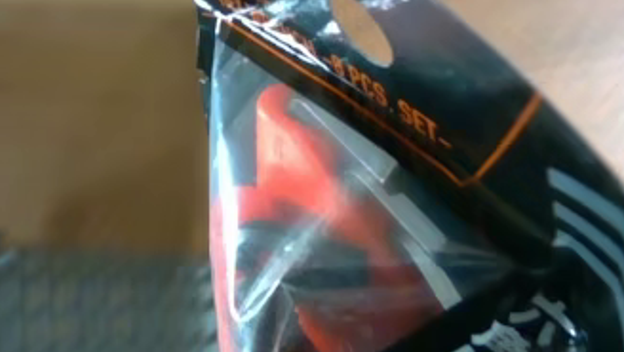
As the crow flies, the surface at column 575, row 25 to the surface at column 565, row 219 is 182 mm.
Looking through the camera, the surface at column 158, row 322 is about 527 mm away.
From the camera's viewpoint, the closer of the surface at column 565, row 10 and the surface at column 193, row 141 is the surface at column 565, row 10.
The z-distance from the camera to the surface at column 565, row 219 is 87 mm.
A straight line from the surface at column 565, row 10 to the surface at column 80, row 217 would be 721 mm long.
